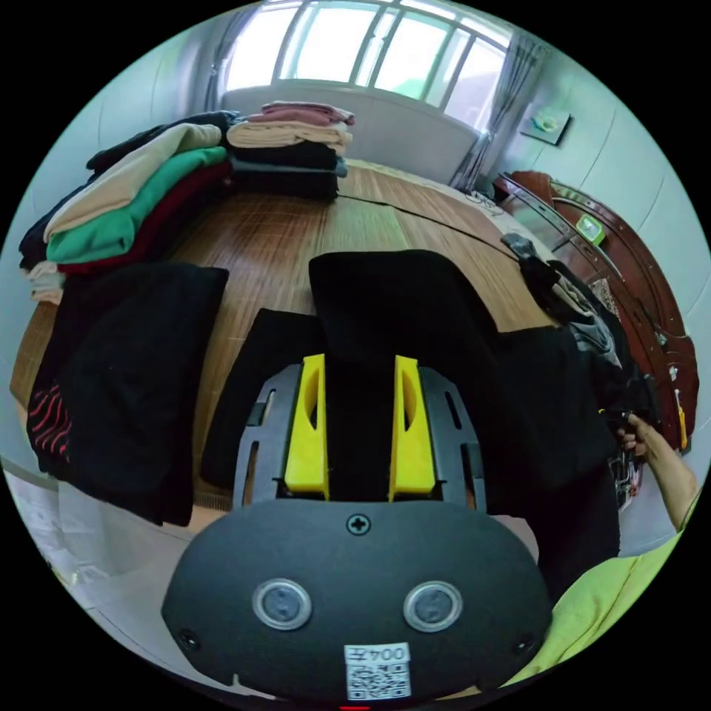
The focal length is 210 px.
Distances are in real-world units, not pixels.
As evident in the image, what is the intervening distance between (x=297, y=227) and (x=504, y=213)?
1950mm

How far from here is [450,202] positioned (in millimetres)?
1015

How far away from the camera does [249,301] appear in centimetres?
30.7

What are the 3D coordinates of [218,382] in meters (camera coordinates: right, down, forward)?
(-0.182, 0.023, 0.234)

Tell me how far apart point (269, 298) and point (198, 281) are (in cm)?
12.3

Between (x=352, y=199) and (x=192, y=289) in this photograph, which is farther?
(x=352, y=199)

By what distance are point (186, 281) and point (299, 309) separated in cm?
17.5

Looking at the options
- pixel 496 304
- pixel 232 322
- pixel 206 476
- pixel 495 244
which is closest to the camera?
pixel 206 476

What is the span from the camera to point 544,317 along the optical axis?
583mm

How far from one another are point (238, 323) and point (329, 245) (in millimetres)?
278

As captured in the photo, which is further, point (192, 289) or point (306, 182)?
point (306, 182)

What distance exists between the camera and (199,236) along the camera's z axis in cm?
36.6

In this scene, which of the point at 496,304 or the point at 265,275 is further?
the point at 496,304

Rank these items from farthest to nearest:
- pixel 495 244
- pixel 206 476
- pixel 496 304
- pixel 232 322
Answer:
1. pixel 495 244
2. pixel 496 304
3. pixel 232 322
4. pixel 206 476

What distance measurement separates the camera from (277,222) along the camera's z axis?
0.45 meters

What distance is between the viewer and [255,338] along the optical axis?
0.27m

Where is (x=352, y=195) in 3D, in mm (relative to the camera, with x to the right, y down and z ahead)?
(-27, -641, 648)

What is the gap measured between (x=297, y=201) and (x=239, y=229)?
24.6 centimetres

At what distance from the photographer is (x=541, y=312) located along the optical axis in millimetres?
595

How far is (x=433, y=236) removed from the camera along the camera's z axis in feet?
1.97

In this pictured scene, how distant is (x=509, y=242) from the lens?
879 mm

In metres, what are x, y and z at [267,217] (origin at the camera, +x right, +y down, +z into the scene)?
(-0.247, -0.393, 0.452)

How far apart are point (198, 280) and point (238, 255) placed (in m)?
0.19
